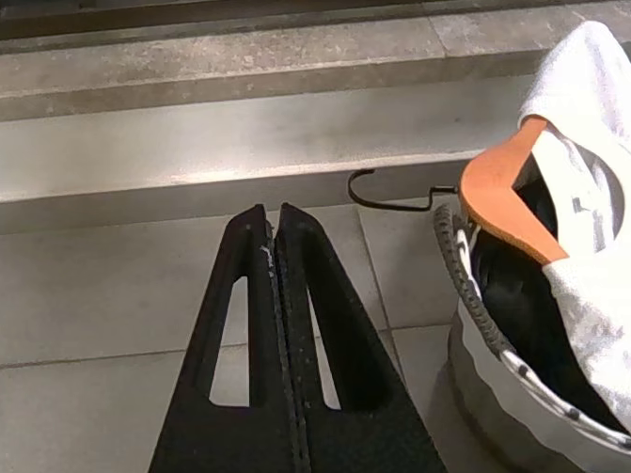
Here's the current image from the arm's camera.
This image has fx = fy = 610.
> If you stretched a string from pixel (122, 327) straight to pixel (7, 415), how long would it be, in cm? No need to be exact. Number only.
18
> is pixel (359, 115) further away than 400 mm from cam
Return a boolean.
True
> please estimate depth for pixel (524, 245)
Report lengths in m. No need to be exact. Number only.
0.54
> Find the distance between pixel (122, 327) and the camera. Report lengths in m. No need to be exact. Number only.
0.80
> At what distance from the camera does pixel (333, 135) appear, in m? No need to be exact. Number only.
0.90
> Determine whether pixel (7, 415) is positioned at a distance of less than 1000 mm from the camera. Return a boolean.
True
